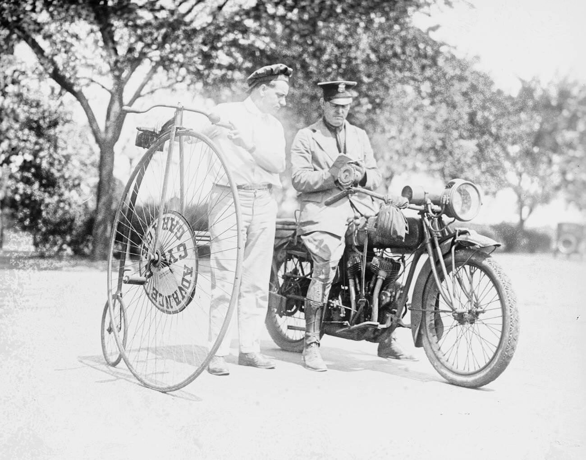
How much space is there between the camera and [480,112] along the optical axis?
53.8 feet

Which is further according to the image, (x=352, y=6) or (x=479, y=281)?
(x=352, y=6)

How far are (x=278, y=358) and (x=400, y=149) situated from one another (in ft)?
72.4

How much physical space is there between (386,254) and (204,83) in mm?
6134

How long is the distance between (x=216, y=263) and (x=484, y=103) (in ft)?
35.8

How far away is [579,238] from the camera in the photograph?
123 inches

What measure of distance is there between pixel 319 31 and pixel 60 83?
4752 millimetres

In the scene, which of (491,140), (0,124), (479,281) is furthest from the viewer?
(491,140)

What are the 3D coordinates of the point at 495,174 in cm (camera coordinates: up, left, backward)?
(162, -593, -1877)

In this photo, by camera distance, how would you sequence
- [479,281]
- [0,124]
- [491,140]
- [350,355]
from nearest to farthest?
[479,281] → [350,355] → [0,124] → [491,140]

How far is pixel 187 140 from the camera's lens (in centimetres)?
432

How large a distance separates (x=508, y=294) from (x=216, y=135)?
229 cm

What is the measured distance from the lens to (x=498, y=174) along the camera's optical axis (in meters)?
17.7

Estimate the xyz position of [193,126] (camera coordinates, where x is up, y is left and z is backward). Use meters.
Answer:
(0.74, 0.71, -4.59)

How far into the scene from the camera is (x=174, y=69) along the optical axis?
10336mm

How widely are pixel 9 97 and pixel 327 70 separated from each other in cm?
581

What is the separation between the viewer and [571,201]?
10.4 ft

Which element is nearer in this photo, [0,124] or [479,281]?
[479,281]

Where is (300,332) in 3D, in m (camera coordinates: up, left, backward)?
(-0.98, -0.07, -6.13)

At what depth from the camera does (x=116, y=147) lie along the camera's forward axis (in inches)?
457

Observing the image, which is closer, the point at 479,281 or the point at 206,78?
the point at 479,281

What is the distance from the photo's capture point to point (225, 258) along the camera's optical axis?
185 inches

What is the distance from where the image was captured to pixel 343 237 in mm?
4945
